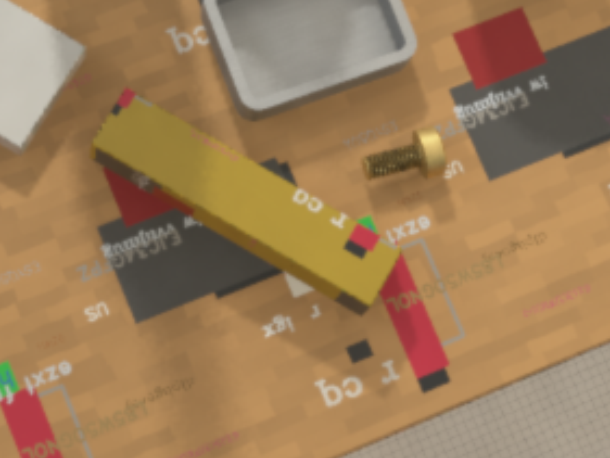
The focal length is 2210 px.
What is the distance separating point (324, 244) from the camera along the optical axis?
129.8 cm

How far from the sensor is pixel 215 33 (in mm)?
1324

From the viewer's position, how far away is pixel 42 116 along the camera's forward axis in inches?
51.74

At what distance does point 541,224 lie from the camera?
1358 millimetres

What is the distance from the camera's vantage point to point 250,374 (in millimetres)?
1320

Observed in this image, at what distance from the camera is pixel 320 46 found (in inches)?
53.51

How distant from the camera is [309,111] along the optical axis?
1354 mm
